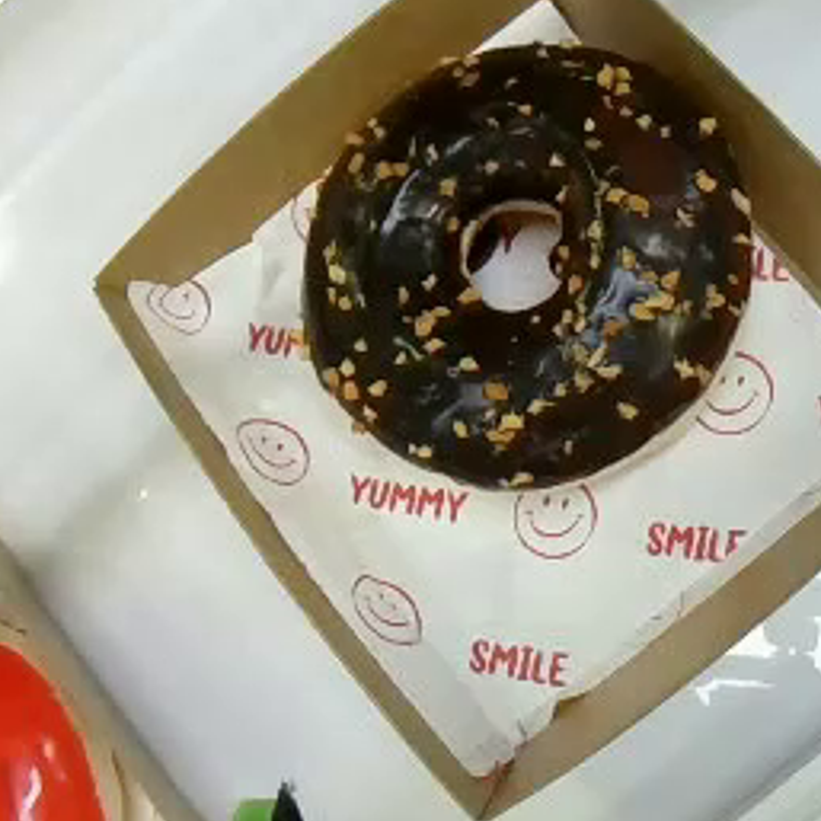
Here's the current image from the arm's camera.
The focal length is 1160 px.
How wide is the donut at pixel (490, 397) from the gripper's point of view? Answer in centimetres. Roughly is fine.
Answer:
9
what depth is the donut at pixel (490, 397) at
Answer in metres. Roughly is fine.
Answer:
0.21
